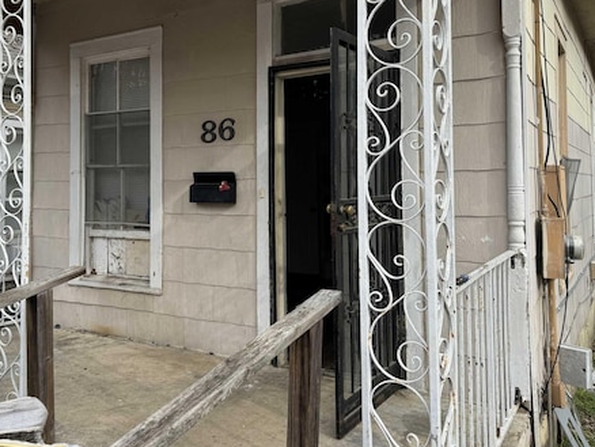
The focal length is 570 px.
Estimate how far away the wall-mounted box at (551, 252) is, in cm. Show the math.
Edge pixels: (552, 216), (553, 280)
Actual span ≈ 33.8 cm
Span in pixels = √((553 - 552)² + (280 - 216)²) = 64 px
Distance from the camera = focal length · actual span / span in pixels = 570 · 33.8 / 64 = 301.0 cm
